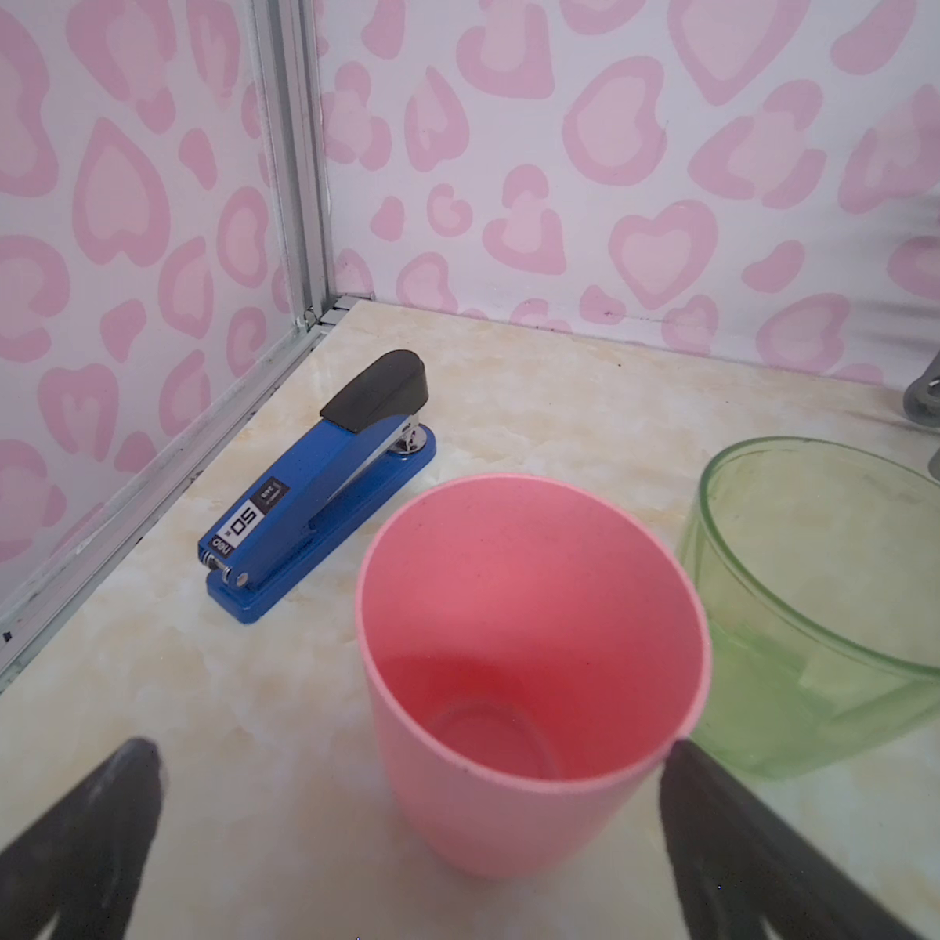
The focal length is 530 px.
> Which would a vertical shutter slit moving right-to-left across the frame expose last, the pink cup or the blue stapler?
The blue stapler.
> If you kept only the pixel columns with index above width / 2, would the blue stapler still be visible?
No.
